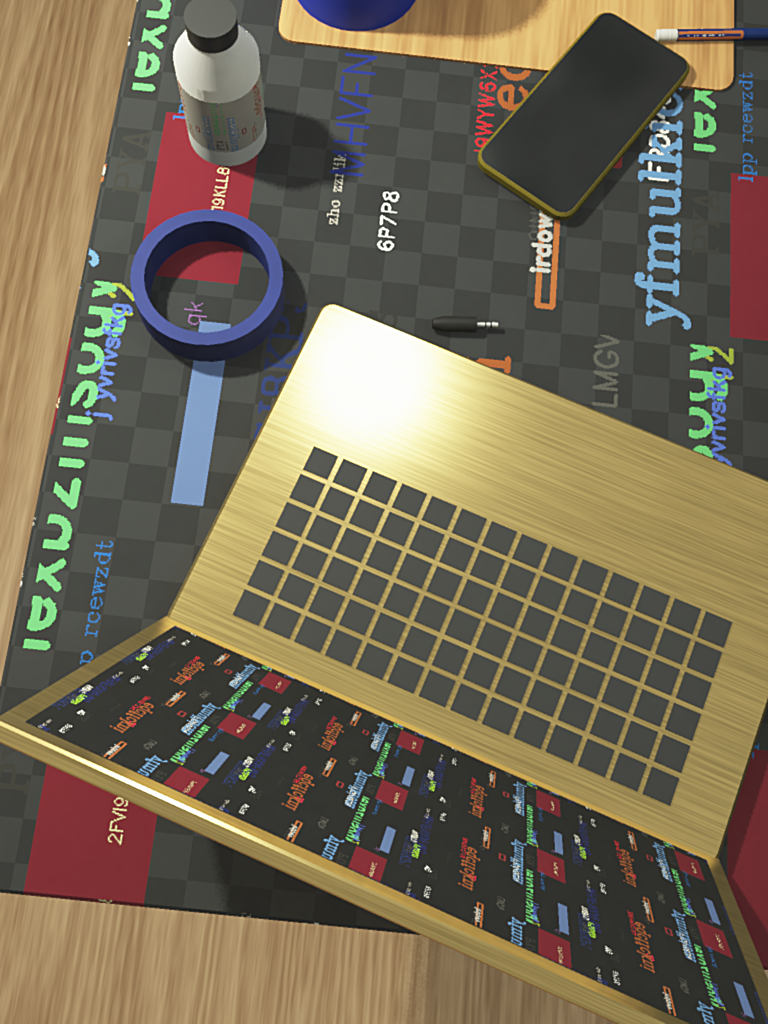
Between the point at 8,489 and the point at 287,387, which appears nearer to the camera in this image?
the point at 287,387

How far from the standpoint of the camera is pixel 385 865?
17.16 inches

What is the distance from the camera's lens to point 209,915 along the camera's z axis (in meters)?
1.37

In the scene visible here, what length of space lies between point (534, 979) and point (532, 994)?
1049mm

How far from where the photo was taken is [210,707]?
20.52 inches

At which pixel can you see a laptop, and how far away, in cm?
(461, 676), 62.2 cm

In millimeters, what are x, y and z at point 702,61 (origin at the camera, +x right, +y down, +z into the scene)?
(219, -309, 762)

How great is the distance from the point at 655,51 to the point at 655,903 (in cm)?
55.3

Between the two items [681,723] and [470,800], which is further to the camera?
[681,723]

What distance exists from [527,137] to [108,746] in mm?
490

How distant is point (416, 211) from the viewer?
0.72 m

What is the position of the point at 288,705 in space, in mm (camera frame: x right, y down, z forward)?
(-49, 98, 565)

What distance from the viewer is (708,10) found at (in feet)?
2.54

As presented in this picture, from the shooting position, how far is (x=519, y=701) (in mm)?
618

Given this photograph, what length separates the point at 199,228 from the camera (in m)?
0.69

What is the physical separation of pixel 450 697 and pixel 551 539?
11.0 centimetres

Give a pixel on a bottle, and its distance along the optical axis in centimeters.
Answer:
(220, 84), 65.2 centimeters

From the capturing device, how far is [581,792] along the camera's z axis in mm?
606
